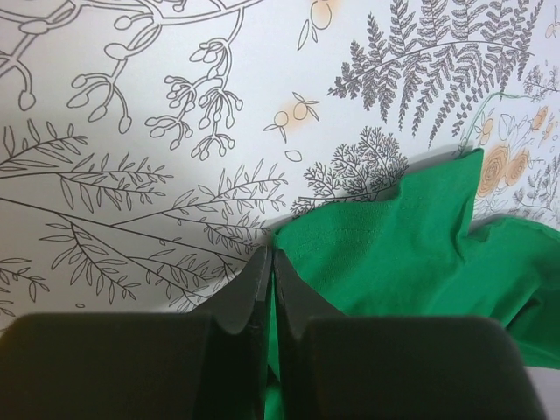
<question>please estimate depth for the surface at column 549, row 228
Answer in centimeters. No need to be exact.</question>
<answer>31</answer>
<question>closest to cam between the surface at column 448, row 229 and the surface at column 83, row 89?</question>
<answer>surface at column 83, row 89</answer>
<question>Depth-wise, the surface at column 521, row 103 or the surface at column 443, row 38: which comes first?</question>
<answer>surface at column 443, row 38</answer>
<question>Tell me the distance from the camera to the surface at column 243, row 234. Answer in centimeters. No need to be exact.</question>
<answer>14</answer>
<question>How far is the surface at column 107, row 215 from where the picture was taken? Answer in centimeters. No need to be exact.</question>
<answer>11</answer>
<question>Please determine how far apart the surface at column 83, row 89 and the surface at column 107, row 215 are. Answer in centimeters. No need to be exact.</question>
<answer>4</answer>
